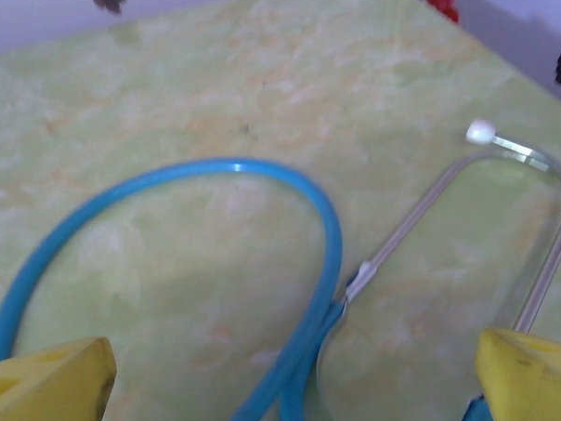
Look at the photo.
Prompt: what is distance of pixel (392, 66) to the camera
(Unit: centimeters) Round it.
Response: 26 cm, roughly.

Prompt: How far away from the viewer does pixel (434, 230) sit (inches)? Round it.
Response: Its depth is about 7 in.

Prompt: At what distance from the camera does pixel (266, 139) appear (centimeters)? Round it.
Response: The camera is 23 cm from pixel (266, 139).

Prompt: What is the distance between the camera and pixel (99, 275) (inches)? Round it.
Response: About 7 in.

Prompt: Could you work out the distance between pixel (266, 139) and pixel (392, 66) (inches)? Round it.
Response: Straight line: 5 in.

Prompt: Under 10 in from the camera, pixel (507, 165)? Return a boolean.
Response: True

